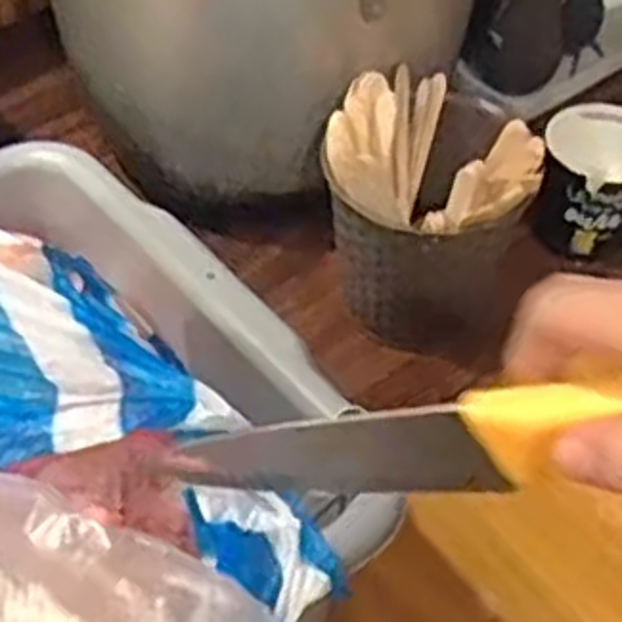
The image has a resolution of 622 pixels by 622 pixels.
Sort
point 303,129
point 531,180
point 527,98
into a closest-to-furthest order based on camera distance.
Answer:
point 531,180
point 303,129
point 527,98

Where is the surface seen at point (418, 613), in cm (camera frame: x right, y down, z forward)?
(6.2, 17.6, 64.5)

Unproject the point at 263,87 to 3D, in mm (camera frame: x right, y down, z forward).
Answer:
(-33, -151, 757)

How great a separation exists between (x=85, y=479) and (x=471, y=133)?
15.58 inches

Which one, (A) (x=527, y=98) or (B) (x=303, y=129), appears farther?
(A) (x=527, y=98)

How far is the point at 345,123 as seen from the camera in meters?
0.716

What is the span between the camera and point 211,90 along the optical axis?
0.759 metres

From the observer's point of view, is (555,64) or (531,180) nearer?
(531,180)

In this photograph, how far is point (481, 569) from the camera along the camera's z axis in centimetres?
65.8

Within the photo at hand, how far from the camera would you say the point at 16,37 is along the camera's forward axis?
94.9cm

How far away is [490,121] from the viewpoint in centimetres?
76.0

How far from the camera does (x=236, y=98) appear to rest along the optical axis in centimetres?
76.1

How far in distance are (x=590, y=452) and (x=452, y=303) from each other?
1.602ft

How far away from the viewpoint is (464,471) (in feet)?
1.290

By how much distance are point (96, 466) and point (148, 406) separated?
0.207ft

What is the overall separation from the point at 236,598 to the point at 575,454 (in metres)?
0.130

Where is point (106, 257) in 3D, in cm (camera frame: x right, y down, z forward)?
(-12.6, -3.3, 67.6)

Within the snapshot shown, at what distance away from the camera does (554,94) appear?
3.164ft

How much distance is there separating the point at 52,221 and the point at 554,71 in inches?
19.63

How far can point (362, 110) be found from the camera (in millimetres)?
724

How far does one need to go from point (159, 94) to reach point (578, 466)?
506mm

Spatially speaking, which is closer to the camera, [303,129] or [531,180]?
[531,180]

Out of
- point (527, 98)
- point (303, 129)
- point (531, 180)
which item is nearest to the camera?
point (531, 180)
